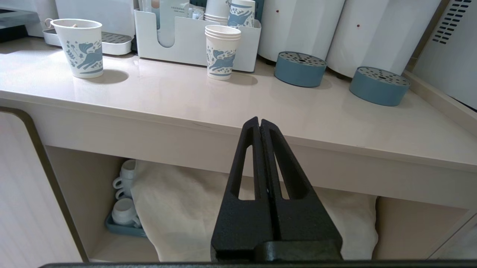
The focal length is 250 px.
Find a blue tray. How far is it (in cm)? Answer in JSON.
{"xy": [116, 229], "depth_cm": 71.7}
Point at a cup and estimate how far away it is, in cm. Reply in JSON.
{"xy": [78, 32], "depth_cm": 39.5}
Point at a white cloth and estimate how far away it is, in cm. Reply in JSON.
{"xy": [177, 192], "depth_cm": 67.8}
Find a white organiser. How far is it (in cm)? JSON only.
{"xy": [186, 52], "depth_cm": 56.5}
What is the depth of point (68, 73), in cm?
45.3
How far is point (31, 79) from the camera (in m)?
0.414
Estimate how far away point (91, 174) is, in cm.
61.2
